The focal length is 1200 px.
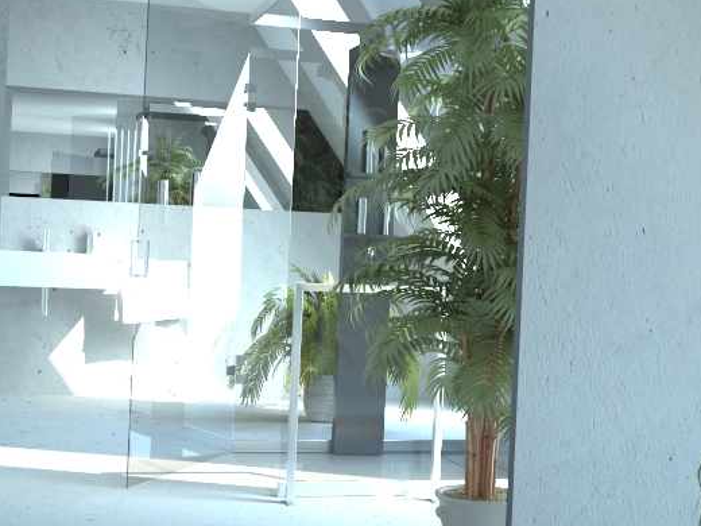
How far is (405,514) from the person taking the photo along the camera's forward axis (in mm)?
2563

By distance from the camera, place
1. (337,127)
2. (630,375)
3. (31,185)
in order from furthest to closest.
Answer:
(630,375)
(337,127)
(31,185)

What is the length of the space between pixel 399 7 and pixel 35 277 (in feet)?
3.08

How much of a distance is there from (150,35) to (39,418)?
0.79 metres

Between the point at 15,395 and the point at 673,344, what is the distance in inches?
56.6

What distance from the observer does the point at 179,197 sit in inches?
94.9

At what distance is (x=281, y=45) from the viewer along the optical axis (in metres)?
2.46

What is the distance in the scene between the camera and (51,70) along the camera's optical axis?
7.67ft

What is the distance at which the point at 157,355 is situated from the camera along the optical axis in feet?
7.90

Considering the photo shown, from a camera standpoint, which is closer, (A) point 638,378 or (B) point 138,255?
(B) point 138,255

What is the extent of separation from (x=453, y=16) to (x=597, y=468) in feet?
3.43

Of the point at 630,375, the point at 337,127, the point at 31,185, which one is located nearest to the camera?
the point at 31,185

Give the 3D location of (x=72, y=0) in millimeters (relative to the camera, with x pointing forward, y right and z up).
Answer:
(2343, -548, 516)

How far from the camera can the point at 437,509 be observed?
102 inches

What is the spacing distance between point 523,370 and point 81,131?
1.07 m

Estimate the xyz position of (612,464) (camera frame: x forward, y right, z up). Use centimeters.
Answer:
(268, 58, -45)

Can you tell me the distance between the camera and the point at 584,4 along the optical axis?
2.63 metres

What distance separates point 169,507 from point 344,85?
94cm

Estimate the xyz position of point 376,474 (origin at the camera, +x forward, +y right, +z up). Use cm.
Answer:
(254, 6, -45)

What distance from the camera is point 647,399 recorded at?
2.70 m

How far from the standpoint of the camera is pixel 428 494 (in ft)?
8.45

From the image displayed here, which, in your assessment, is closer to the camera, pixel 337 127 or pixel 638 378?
pixel 337 127

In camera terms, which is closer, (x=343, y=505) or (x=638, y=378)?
(x=343, y=505)
